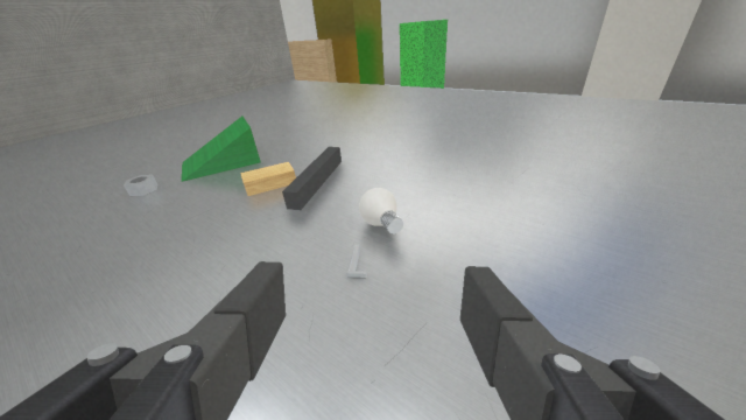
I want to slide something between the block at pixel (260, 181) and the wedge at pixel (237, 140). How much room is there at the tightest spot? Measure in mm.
about 73 mm
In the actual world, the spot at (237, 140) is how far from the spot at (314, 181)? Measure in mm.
about 167 mm
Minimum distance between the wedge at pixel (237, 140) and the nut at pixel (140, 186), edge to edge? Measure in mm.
about 30 mm
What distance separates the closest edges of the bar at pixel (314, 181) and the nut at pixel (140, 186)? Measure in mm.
about 217 mm
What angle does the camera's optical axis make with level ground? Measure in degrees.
about 32 degrees
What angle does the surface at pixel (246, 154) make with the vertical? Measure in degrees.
about 0 degrees
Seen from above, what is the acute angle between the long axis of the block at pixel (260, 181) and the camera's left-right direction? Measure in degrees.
about 27 degrees
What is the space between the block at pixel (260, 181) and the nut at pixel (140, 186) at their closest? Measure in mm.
about 129 mm
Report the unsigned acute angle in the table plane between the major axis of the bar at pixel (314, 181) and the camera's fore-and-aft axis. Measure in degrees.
about 17 degrees
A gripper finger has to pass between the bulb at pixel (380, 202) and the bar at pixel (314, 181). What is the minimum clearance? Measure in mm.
about 77 mm
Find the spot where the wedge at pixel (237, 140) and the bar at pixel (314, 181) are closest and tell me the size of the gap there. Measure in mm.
about 115 mm
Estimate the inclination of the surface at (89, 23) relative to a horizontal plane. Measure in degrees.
about 90 degrees
